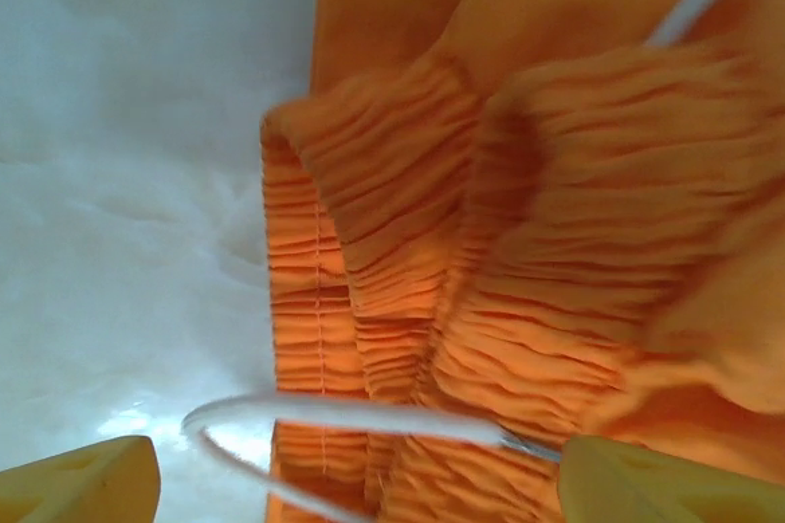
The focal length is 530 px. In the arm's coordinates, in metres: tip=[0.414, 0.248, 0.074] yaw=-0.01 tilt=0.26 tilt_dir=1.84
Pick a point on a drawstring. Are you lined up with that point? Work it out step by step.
Drawstring: at (329, 419)
Going straight down, the gripper lands at: (370, 362)
Error right in the picture: about -0.009 m
Error up in the picture: about -0.007 m
Picture right, in the arm's axes = (cos(yaw), sin(yaw)) = (cos(-0.01), sin(-0.01)) = (1.000, -0.010)
Picture up, in the arm's axes = (-sin(yaw), cos(yaw)) = (0.010, 1.000)
Move = error right * picture right + error up * picture up = -0.009 * (1.000, -0.010) + (-0.007) * (0.010, 1.000) = (-0.009, -0.007) m
New position = tip + move = (0.414, 0.248) + (-0.009, -0.007) = (0.405, 0.241) m
Distance to move = sqrt((-0.009)^2 + (-0.007)^2) = 0.011 m
Lined up (within 0.02 m)? 0.011 < 0.02, so yes
